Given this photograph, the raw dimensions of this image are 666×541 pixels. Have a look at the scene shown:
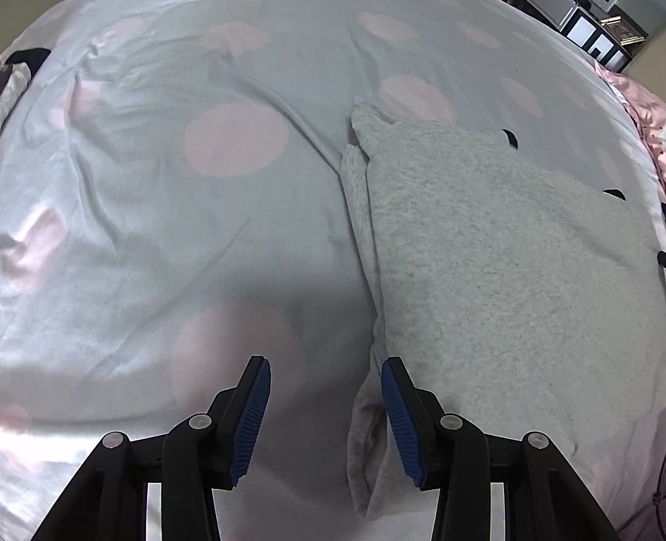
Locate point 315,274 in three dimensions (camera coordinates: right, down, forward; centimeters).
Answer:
(-0.9, 0.2, 16.6)

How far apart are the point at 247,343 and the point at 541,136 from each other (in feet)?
1.15

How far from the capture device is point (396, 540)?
0.13 meters

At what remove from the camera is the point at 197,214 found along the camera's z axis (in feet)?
0.54

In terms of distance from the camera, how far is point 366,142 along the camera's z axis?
7.26 inches

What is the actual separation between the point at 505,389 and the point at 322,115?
0.726 ft

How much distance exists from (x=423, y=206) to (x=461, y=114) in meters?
0.14

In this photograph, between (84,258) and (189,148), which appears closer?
(84,258)

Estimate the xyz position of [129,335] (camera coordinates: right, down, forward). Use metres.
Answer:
(-0.113, 0.035, 0.139)

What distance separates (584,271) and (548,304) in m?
0.07

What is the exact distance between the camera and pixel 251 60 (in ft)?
0.70

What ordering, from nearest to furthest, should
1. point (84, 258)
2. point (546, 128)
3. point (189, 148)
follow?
1. point (84, 258)
2. point (189, 148)
3. point (546, 128)

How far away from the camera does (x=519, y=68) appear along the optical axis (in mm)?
309

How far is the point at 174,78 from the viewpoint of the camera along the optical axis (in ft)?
0.64

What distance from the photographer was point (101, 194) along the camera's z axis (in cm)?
15.8

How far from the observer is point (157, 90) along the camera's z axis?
189mm

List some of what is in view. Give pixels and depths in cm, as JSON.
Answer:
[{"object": "bed", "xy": [151, 227], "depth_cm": 15.8}]

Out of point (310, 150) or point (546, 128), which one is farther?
point (546, 128)
